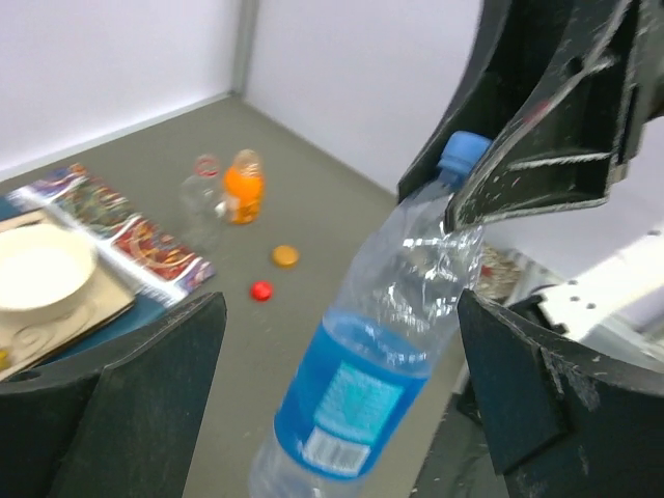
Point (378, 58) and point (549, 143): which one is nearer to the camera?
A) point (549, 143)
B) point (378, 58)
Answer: A) point (549, 143)
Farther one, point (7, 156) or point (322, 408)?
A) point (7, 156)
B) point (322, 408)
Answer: A) point (7, 156)
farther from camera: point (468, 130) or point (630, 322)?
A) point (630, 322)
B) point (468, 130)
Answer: A) point (630, 322)
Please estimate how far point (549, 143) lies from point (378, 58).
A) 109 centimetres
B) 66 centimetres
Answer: B) 66 centimetres
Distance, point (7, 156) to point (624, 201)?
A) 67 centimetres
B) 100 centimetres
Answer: B) 100 centimetres
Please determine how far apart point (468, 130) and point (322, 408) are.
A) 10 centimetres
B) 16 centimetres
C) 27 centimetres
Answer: B) 16 centimetres
